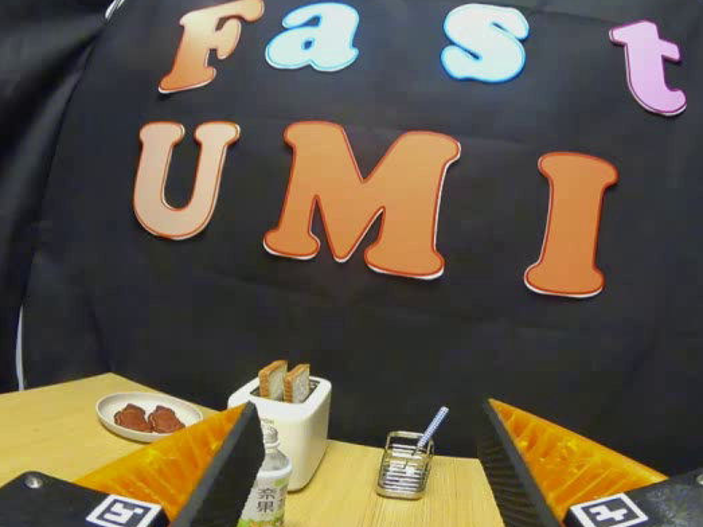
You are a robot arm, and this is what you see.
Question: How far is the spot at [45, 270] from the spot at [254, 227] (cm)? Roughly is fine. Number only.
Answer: 69

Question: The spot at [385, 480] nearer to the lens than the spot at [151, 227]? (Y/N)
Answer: Y.

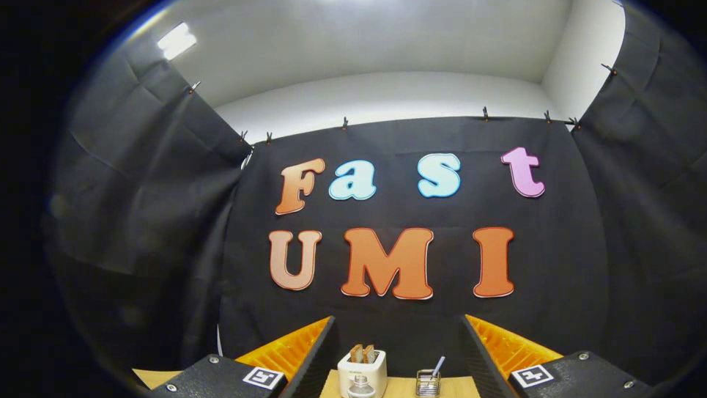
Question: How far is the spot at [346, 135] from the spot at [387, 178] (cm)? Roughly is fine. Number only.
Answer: 46

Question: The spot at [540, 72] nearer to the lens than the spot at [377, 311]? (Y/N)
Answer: N.

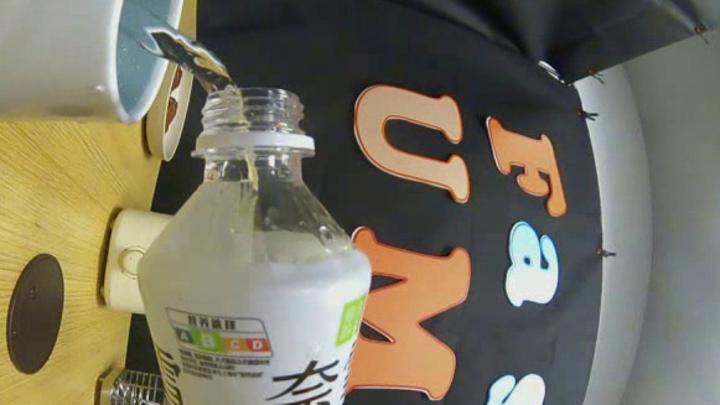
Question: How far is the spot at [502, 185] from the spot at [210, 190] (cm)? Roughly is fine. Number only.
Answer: 103

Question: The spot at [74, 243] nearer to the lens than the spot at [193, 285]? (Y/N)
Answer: N.

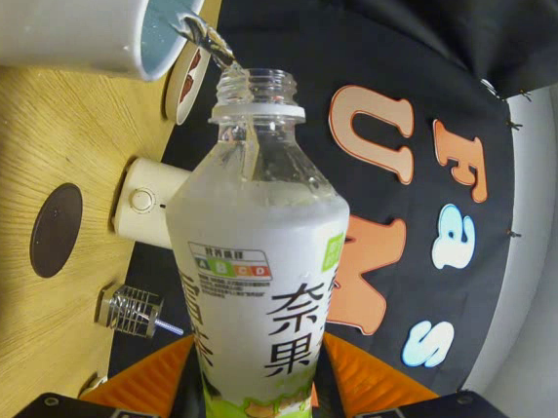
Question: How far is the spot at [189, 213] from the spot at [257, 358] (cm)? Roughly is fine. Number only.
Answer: 6

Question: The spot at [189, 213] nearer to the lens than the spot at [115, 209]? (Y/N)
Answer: Y.

